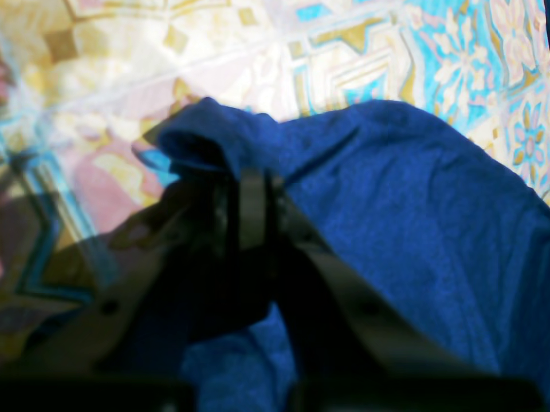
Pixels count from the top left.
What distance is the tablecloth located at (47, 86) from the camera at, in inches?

Depth: 3.4 inches.

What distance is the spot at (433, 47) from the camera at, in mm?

Looks like 190 millimetres.

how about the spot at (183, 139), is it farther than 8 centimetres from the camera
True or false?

true

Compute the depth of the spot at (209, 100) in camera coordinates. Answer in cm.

Estimated at 11.3 centimetres.

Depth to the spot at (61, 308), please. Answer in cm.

8.9 centimetres.

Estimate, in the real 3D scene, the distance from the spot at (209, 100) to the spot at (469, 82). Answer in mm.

Roughly 184 millimetres in a straight line.

